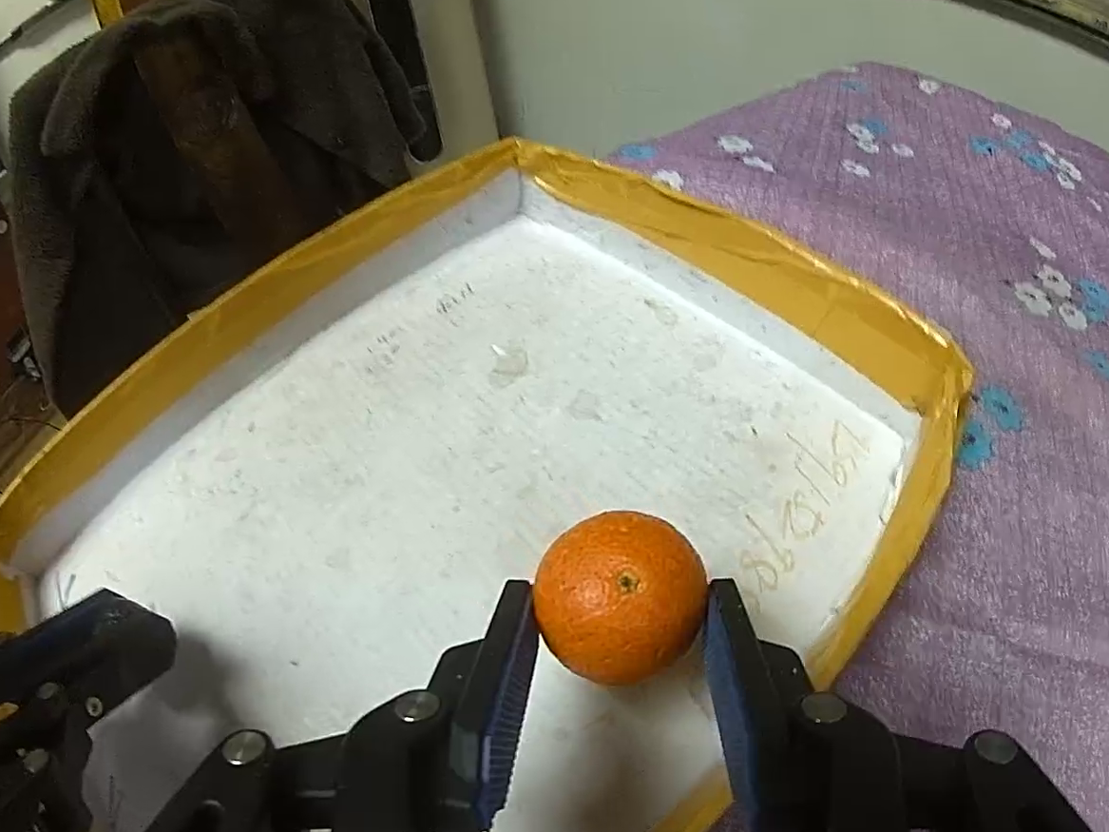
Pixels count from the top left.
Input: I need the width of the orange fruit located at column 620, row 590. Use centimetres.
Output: about 3.4 centimetres
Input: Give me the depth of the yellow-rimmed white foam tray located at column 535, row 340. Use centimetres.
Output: about 22.0 centimetres
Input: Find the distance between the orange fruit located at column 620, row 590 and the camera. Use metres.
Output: about 0.102 metres
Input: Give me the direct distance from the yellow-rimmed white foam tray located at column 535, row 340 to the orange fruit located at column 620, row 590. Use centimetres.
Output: about 13.9 centimetres
